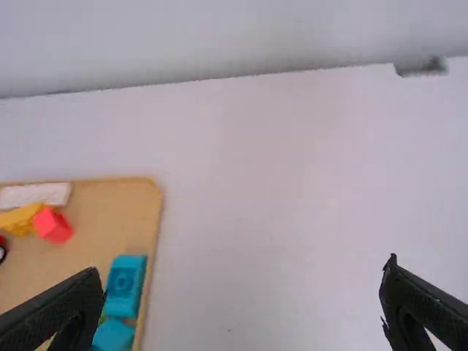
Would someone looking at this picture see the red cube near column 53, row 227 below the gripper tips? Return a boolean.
False
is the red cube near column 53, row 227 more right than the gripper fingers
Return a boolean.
False
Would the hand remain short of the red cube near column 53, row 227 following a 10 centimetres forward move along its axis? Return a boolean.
True
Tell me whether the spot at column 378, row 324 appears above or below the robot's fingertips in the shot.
Below
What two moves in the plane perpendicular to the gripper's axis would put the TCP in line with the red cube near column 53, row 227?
Left 21.4 centimetres / down 12.0 centimetres
